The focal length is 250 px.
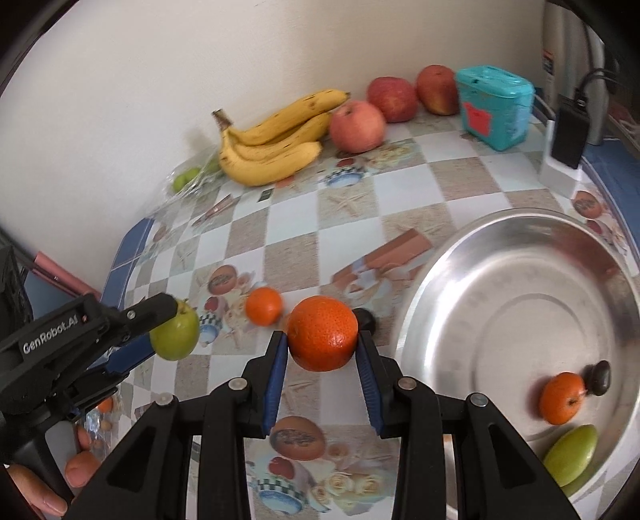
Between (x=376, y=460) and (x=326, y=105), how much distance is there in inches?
15.70

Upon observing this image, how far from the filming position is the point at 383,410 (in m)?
0.07

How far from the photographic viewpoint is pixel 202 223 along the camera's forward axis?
1.196ft

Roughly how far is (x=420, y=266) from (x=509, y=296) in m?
0.08

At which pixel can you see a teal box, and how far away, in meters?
(494, 106), 0.156 meters

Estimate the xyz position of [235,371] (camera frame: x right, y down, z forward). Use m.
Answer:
(-0.082, 0.096, 0.220)

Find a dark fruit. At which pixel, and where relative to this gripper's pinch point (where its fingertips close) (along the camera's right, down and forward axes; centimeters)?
[365, 319], offset (3.2, -0.5, 4.2)

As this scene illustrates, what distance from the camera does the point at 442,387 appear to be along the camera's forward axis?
0.14 meters

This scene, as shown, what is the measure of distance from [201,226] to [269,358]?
33.4 centimetres

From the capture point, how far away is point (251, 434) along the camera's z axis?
0.209 ft

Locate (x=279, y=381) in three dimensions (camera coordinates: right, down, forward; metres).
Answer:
(-0.015, 0.042, 0.089)

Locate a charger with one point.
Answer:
(567, 132)

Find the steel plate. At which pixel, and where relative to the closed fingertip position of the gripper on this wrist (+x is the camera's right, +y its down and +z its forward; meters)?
(499, 280), offset (0.140, -0.032, 0.024)

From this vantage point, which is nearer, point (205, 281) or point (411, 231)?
point (411, 231)

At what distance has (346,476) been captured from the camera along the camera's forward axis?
0.14 m

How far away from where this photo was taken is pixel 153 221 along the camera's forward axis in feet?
1.68

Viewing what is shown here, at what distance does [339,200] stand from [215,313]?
7.47 inches

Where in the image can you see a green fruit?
[570,454]

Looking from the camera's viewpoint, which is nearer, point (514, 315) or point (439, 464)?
point (439, 464)

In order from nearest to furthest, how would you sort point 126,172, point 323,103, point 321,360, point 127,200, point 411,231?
point 321,360
point 411,231
point 323,103
point 126,172
point 127,200

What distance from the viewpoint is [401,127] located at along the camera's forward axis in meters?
0.28

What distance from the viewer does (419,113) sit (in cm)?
28.3
